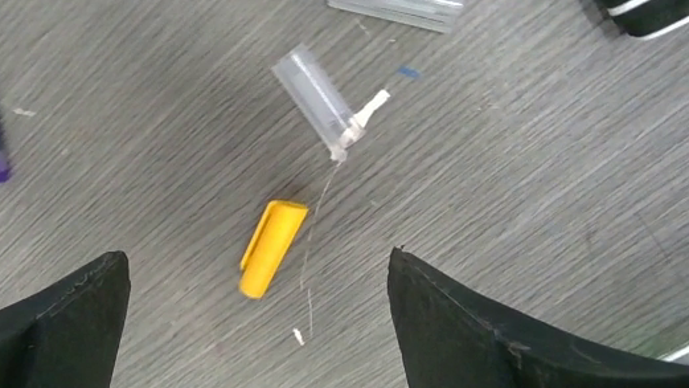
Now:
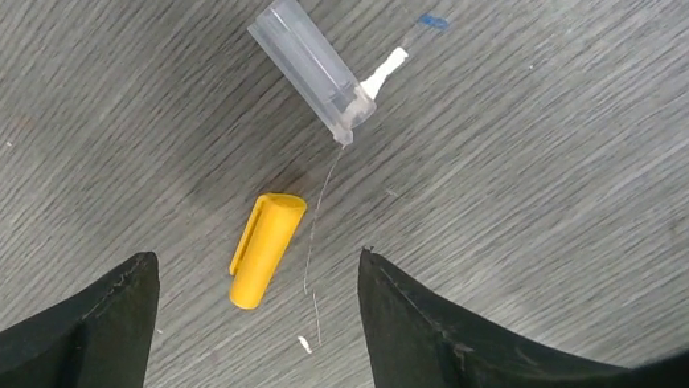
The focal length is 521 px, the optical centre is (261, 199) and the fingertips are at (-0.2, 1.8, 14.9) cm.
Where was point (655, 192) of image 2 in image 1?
[573, 209]
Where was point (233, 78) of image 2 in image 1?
[255, 107]
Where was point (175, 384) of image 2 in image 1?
[181, 375]
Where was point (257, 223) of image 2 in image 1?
[267, 224]
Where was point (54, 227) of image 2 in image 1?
[93, 224]
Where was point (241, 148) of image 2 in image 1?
[257, 163]
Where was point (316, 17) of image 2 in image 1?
[322, 64]
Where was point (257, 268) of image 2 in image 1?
[263, 264]
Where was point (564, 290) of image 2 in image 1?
[510, 289]
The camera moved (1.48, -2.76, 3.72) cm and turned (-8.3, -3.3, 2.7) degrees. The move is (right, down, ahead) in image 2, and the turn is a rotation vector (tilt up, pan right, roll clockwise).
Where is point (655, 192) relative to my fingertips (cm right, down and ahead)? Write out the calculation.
Match in image 1: (573, 209)
Lens distortion: small
Corrected for the turn = (573, 209) rotated by (8.3, 3.3, -2.7) degrees = (617, 116)
Shift in y = 116 - 192 = -76 px
Pixels from centre = 116 - 199 = -83 px
Depth = (focal length * move down - pixels from centre * move ahead) / shift = (521 * (-2.76) - (-83) * 3.72) / (-76) = (-1437.96 - (-308.76)) / (-76) = -1129.2 / (-76) = 14.9 cm
Right of the camera = (x - centre x) * depth / focal length = (655 - 261) * 14.9 / 521 = 11.3 cm
Down from the camera = (y - centre y) * depth / focal length = (192 - 199) * 14.9 / 521 = -0.2 cm
From the fingertips = (right, down, depth) - fingertips = (11.3, -0.2, 14.9) - (-0.2, 1.8, 14.9) = (11.5, -2.0, 0.0) cm
Between the fingers? no
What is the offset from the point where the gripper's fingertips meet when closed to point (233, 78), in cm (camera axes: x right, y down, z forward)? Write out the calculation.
Match in image 1: (255, 107)
Lens distortion: small
Corrected for the turn = (255, 107) rotated by (8.3, 3.3, -2.7) degrees = (279, 26)
Shift in y = 26 - 78 = -52 px
Pixels from centre = 26 - 199 = -173 px
Depth = (focal length * move down - pixels from centre * move ahead) / shift = (521 * (-2.76) - (-173) * 3.72) / (-52) = (-1437.96 - (-643.56)) / (-52) = -794.4 / (-52) = 15.3 cm
Right of the camera = (x - centre x) * depth / focal length = (233 - 261) * 15.3 / 521 = -0.8 cm
Down from the camera = (y - centre y) * depth / focal length = (78 - 199) * 15.3 / 521 = -3.6 cm
From the fingertips = (right, down, depth) - fingertips = (-0.8, -3.6, 15.3) - (-0.2, 1.8, 14.9) = (-0.6, -5.4, 0.4) cm
Between the fingers? no
